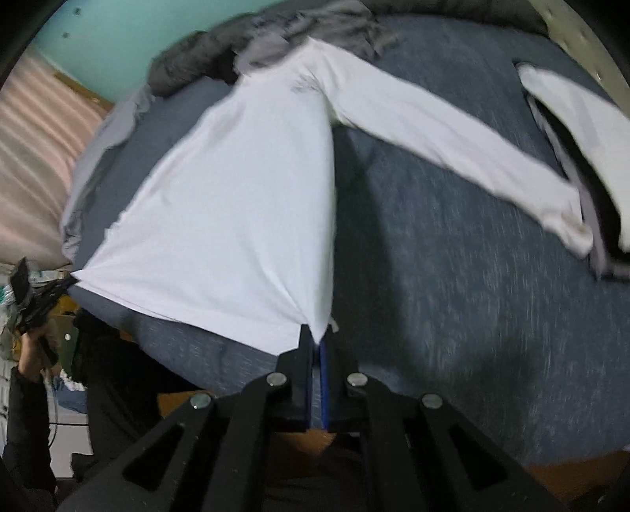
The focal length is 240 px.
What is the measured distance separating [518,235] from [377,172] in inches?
7.97

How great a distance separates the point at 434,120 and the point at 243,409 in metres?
0.382

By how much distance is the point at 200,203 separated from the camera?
37.7 centimetres

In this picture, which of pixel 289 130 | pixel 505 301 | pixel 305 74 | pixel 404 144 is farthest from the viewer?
pixel 305 74

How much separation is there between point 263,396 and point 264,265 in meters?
0.215

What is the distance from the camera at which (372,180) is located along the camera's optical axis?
0.994 feet

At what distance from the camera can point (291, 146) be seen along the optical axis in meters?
0.326

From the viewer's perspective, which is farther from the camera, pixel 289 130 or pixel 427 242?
pixel 289 130

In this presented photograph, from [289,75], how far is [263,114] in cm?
13.6

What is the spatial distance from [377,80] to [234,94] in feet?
1.226

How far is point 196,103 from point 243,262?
2.334 feet

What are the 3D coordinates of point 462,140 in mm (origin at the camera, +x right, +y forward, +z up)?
(196, 246, 172)

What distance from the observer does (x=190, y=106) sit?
2.053 feet

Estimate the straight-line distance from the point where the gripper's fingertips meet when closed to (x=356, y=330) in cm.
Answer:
12.9

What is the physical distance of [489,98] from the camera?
24.1 cm

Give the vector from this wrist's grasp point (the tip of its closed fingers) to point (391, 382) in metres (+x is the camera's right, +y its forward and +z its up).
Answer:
(0.074, 0.084, -0.076)

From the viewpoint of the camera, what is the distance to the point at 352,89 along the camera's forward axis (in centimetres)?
34.7

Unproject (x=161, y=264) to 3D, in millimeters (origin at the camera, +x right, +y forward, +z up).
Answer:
(-271, 365, 8)

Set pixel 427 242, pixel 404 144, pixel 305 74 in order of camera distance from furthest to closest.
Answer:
pixel 305 74
pixel 404 144
pixel 427 242

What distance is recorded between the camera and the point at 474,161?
0.239 metres

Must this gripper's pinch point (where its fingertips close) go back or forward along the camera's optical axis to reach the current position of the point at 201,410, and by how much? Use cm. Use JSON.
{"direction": "back", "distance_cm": 6.2}

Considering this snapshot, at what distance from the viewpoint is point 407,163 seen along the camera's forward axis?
28.9 centimetres

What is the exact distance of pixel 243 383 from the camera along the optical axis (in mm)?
269

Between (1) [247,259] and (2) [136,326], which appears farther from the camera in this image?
(2) [136,326]

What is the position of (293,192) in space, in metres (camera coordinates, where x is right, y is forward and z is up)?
(-0.027, 0.295, 0.097)

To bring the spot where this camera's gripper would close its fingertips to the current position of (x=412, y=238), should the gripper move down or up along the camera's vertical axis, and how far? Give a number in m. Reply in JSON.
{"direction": "up", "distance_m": 0.071}

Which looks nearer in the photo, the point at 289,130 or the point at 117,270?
the point at 289,130
